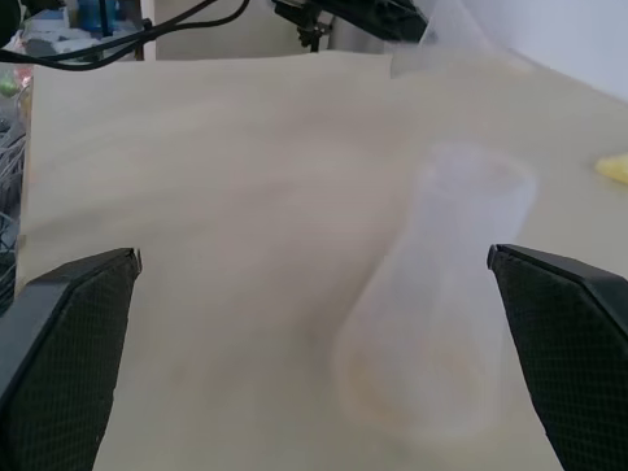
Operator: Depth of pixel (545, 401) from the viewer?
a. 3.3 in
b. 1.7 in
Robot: a
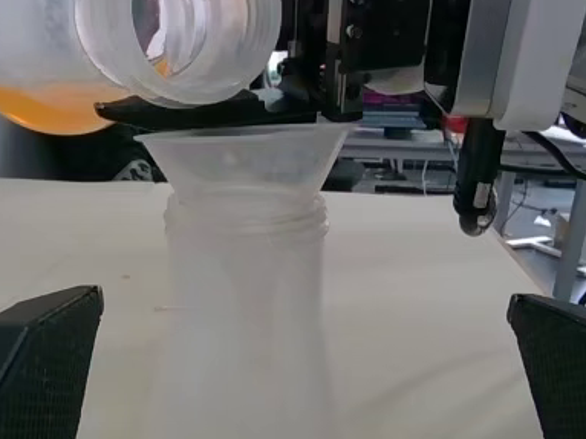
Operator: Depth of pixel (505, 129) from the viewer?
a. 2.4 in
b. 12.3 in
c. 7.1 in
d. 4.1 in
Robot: c
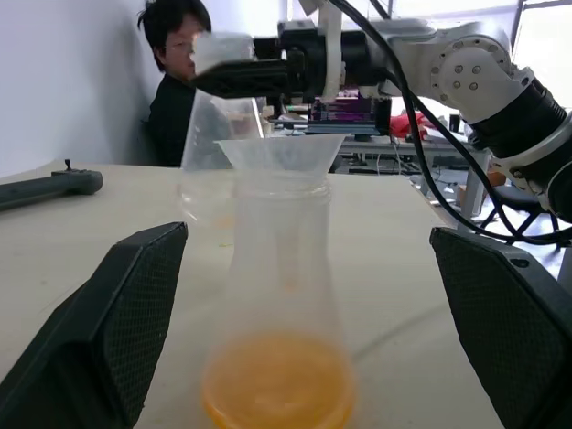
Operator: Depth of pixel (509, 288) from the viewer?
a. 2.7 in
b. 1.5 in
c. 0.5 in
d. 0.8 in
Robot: a
